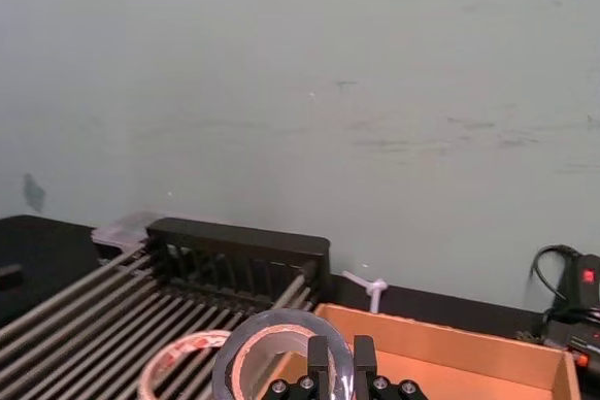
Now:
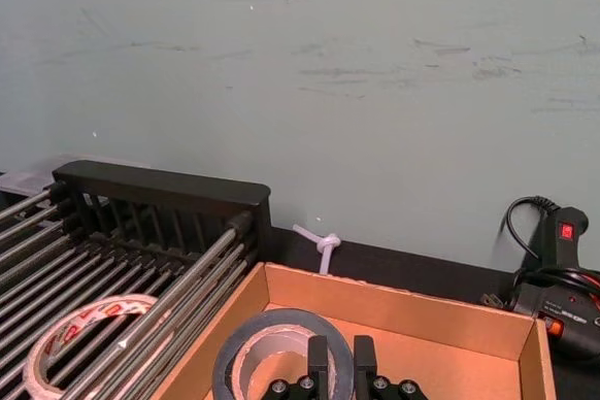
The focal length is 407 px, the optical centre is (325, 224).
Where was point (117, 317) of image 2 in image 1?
[203, 349]
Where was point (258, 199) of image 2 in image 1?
[321, 250]
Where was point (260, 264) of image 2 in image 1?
[321, 305]
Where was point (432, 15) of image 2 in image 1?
[462, 100]
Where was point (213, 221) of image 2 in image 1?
[280, 268]
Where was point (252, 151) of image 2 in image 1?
[308, 207]
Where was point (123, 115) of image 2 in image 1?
[197, 178]
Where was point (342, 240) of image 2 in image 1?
[389, 285]
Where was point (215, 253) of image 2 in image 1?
[289, 295]
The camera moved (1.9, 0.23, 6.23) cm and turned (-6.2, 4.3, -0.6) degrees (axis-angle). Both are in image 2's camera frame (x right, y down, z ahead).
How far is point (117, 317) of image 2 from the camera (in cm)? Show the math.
Same point in image 1: (203, 349)
Lens distortion: small
Without the rotation = (203, 349) rotated by (6.2, -4.3, 0.6) degrees = (172, 303)
Parallax in x = 172 - 117 = 55 px
Pixels from centre = 172 - 325 = -153 px
Depth = (focal length * move right - pixels from centre * move ahead) / parallax = (407 * 1.9 - (-153) * 6.23) / 55 = (773.3 - (-953.19)) / 55 = 1726.49 / 55 = 31.4 cm
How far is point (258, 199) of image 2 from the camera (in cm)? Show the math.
Same point in image 1: (321, 250)
Lens distortion: small
Without the rotation = (321, 250) rotated by (6.2, -4.3, 0.6) degrees = (290, 206)
Parallax in x = 290 - 258 = 32 px
Pixels from centre = 290 - 325 = -35 px
Depth = (focal length * move right - pixels from centre * move ahead) / parallax = (407 * 1.9 - (-35) * 6.23) / 32 = (773.3 - (-218.05)) / 32 = 991.35 / 32 = 31.0 cm
